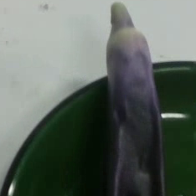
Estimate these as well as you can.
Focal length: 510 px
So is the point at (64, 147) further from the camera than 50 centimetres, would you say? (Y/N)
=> N
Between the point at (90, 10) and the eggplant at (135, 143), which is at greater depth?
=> the point at (90, 10)
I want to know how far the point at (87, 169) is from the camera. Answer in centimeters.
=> 31.4 centimetres
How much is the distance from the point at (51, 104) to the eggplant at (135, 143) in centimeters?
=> 8.4 centimetres
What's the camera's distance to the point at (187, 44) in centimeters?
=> 37.3 centimetres
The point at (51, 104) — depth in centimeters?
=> 34.6 centimetres
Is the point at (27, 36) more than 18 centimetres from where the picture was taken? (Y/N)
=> Y
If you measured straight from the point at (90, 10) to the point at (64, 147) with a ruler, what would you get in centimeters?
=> 12.3 centimetres
